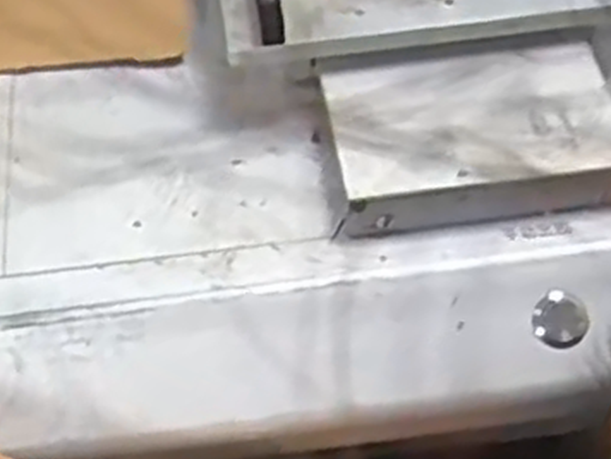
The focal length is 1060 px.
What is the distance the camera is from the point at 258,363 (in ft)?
1.356

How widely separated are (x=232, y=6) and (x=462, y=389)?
0.186 meters

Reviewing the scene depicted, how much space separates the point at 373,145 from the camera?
0.425 meters

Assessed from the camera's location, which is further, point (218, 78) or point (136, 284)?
point (218, 78)

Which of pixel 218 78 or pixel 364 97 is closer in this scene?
pixel 364 97

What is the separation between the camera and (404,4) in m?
0.448

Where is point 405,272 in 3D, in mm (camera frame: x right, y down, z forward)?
(39, 17, 420)

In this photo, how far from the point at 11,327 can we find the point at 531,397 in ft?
0.666

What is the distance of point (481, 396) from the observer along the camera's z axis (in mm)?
417

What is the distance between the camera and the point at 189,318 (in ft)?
1.356

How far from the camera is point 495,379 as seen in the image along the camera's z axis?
1.365 feet

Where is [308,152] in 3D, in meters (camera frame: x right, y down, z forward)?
(0.001, -0.033, 0.460)

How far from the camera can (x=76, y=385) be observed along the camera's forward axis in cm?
40.9

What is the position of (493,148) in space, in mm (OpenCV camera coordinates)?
(75, -32, 426)

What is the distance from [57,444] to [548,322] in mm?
194

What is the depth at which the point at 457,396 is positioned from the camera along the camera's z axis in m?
0.417

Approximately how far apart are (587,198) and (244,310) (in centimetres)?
14.3

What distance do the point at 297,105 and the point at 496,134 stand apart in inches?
3.67

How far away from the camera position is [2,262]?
426mm

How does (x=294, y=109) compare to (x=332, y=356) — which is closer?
(x=332, y=356)

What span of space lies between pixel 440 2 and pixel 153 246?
159mm
